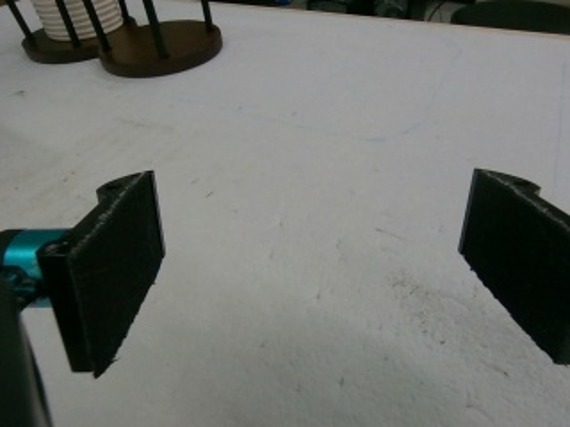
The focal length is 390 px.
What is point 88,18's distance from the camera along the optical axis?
0.345 meters

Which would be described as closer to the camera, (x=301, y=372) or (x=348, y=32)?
(x=301, y=372)

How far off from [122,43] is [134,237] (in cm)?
31.3

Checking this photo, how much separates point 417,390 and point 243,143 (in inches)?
6.28

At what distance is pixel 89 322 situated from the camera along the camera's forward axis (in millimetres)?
70

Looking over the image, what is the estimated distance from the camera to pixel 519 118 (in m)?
0.229

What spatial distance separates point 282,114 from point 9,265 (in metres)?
0.198

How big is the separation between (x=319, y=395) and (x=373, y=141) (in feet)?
0.476

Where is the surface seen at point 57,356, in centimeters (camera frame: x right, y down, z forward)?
(-8.1, 5.1, 13.7)

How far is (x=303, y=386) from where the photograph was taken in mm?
124

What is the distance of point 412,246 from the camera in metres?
0.164

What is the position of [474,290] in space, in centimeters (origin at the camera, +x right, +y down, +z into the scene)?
(7.1, 2.9, 14.6)

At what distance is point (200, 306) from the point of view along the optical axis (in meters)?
0.148

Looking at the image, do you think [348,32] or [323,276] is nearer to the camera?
[323,276]

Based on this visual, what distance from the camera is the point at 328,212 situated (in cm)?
18.2

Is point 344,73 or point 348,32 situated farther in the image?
point 348,32

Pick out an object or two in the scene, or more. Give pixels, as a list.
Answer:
- rack [162, 40]

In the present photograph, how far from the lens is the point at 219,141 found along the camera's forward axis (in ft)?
0.760
